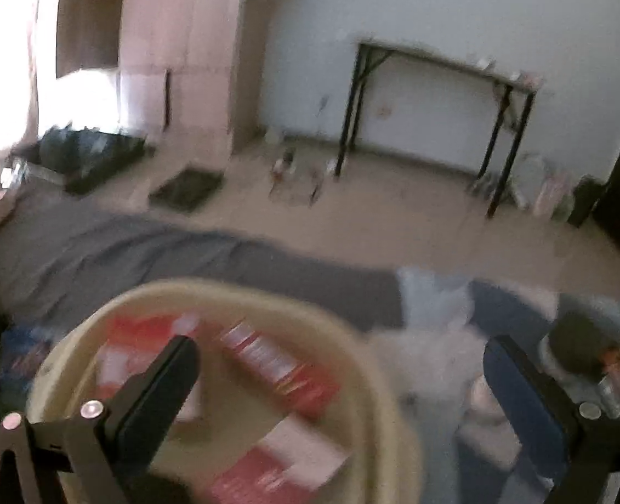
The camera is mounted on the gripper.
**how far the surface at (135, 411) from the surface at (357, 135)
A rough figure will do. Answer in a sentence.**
A straight line from the surface at (135, 411) to the surface at (357, 135) would be 181 centimeters long.

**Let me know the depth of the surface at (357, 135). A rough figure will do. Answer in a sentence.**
The surface at (357, 135) appears at a camera distance of 173 centimeters.

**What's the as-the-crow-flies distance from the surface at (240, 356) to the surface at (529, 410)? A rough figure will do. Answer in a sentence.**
Measured point to point, the surface at (240, 356) and the surface at (529, 410) are 17 centimeters apart.

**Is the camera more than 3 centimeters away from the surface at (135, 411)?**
Yes

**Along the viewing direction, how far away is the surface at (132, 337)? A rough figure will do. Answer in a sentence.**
From the lens, the surface at (132, 337) is about 20 centimeters away.

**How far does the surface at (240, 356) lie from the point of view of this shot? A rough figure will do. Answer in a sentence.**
The estimated depth of the surface at (240, 356) from the camera is 21 centimeters.

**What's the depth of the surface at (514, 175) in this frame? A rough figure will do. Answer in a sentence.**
The camera sees the surface at (514, 175) at a depth of 158 centimeters.

